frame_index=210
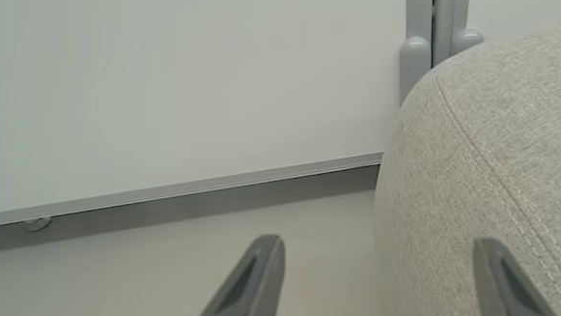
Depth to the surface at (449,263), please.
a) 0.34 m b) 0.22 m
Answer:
b
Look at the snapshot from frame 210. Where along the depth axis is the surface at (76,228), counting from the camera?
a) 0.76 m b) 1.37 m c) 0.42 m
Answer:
a
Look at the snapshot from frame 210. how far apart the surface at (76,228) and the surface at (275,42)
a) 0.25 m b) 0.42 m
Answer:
b
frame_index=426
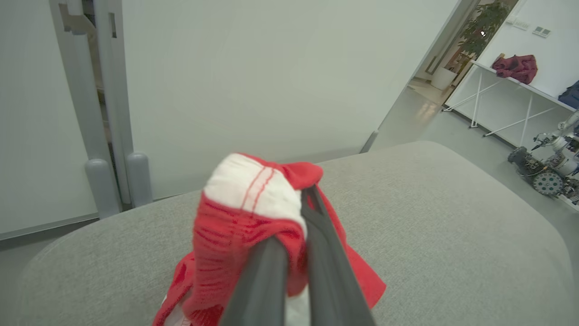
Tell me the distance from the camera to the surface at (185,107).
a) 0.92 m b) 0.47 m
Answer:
b
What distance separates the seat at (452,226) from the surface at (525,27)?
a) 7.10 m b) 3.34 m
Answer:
b
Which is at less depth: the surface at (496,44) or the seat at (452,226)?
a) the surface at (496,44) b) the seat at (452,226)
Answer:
b
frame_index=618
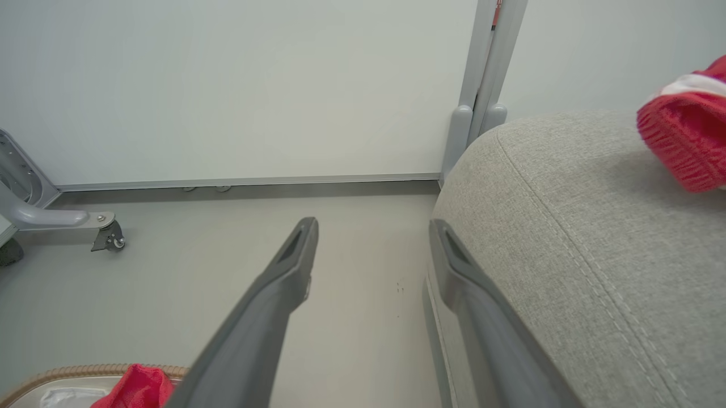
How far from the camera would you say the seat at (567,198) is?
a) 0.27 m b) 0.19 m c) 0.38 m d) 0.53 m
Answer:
b
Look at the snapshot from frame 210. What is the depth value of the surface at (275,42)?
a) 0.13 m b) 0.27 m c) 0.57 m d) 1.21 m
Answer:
c
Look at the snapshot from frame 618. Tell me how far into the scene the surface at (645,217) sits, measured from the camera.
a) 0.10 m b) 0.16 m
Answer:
b
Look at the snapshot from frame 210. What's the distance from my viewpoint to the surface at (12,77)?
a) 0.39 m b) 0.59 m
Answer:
b
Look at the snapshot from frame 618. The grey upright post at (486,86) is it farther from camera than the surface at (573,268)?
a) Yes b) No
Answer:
a
